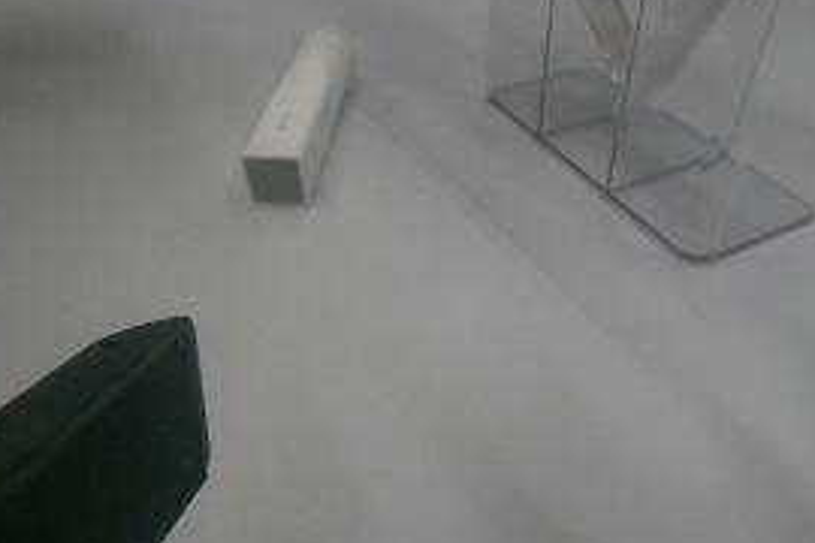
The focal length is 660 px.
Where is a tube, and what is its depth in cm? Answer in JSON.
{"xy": [300, 116], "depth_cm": 21.9}
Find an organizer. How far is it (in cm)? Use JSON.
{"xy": [656, 82], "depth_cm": 18.3}
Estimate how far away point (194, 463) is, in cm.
7.3
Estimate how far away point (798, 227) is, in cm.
21.4
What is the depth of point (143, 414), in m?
0.064
